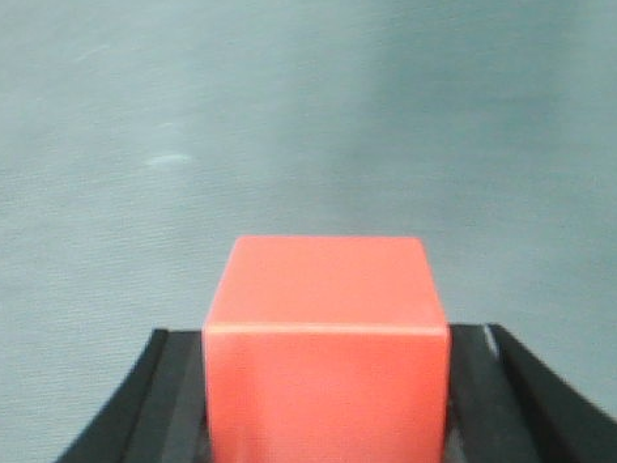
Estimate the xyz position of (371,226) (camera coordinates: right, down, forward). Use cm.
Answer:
(2.1, -0.2, 21.7)

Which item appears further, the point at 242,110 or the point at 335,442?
the point at 242,110

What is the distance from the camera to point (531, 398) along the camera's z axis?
9.2 centimetres

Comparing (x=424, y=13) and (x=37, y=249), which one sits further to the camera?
(x=37, y=249)

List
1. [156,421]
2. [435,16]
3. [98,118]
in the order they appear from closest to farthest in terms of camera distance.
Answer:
1. [156,421]
2. [435,16]
3. [98,118]

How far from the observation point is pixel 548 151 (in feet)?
0.68

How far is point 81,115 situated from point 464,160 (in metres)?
0.14

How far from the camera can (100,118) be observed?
0.23 m

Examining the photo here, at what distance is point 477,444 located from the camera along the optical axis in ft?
0.29

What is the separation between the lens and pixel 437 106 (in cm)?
21.0

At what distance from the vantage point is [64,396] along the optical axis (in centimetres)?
24.1

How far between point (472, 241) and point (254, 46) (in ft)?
0.32

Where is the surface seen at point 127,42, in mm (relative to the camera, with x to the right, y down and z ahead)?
(-63, -66, 225)

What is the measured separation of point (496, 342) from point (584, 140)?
0.400ft

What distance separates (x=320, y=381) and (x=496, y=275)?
0.428 feet

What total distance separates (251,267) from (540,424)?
0.05 m

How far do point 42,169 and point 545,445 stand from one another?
202 millimetres

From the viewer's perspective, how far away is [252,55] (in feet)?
0.72

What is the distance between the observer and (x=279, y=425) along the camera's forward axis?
0.10 metres

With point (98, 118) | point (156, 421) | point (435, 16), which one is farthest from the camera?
point (98, 118)

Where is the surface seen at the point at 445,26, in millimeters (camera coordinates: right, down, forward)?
(45, -67, 207)

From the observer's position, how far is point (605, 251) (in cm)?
20.5

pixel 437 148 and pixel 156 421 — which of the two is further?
pixel 437 148
